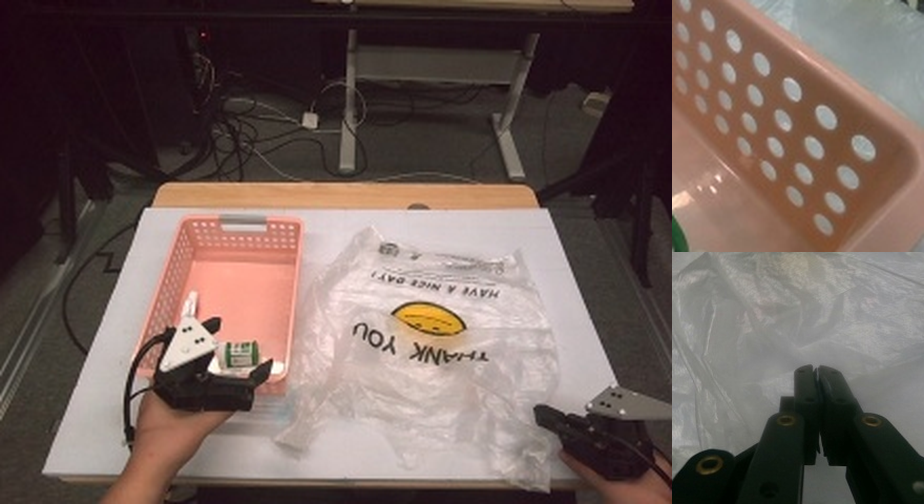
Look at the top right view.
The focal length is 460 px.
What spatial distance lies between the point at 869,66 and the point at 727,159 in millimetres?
106

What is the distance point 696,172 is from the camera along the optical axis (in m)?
0.21

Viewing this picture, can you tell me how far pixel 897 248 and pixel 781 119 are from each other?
0.07m

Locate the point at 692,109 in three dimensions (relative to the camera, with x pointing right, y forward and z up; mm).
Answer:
(-50, 211, 8)

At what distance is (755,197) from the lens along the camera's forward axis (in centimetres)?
20.3

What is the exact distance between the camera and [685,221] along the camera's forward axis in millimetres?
191

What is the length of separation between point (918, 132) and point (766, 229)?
8.7 cm

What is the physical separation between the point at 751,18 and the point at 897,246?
0.09m

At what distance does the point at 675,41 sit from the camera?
0.640 feet

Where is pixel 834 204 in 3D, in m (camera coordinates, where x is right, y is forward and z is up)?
(0.011, 0.169, -0.027)

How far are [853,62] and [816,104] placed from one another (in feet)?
0.41

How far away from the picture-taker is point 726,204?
19.9 cm

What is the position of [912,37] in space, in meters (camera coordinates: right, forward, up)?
(0.066, 0.293, 0.054)

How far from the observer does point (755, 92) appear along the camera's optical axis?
0.17m

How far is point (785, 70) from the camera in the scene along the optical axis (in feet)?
0.50

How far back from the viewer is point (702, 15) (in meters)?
0.17

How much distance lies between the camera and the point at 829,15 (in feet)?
0.96

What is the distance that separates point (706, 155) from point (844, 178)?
0.258ft
